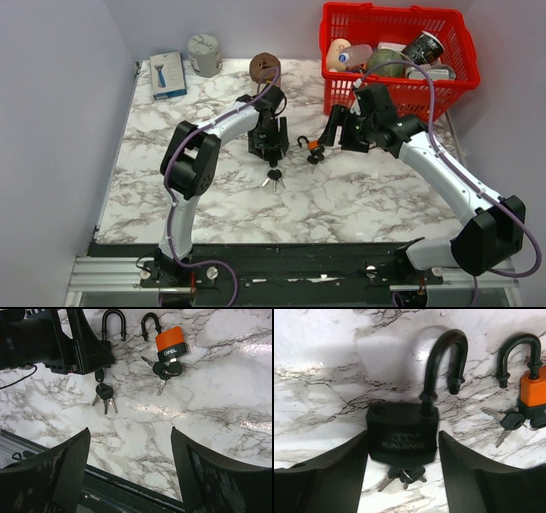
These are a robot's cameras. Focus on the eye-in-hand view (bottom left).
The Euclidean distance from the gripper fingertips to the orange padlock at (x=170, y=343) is 17 centimetres.
